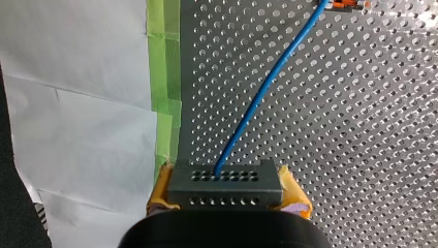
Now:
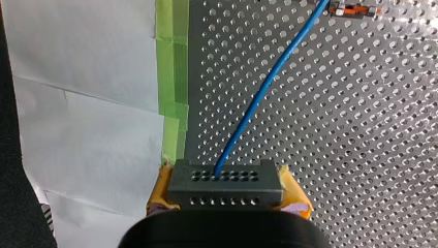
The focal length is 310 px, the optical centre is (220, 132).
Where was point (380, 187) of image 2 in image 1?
[372, 179]
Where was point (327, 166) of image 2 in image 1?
[320, 160]
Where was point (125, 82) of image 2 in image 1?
[117, 79]
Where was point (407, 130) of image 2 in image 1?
[397, 123]
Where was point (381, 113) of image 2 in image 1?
[372, 106]
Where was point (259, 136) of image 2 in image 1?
[252, 131]
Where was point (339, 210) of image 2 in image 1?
[332, 202]
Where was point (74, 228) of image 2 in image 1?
[69, 227]
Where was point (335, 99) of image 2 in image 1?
[326, 93]
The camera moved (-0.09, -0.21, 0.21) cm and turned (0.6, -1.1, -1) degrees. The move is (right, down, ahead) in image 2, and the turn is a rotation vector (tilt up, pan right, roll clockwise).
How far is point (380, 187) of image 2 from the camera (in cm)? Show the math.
Match in image 1: (372, 179)
Lens distortion: small
Without the rotation = (372, 179) rotated by (-0.6, 1.1, 1) degrees = (379, 186)
Disparity in x = 379 - 380 = -1 px, too small to triangulate
Depth by eye ~ 47.9 cm
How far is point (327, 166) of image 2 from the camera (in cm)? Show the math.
Match in image 1: (320, 160)
Lens distortion: small
Without the rotation = (320, 160) rotated by (-0.6, 1.1, 1) degrees = (326, 165)
Disparity in x = 326 - 327 = -1 px, too small to triangulate
Depth by eye ~ 48.5 cm
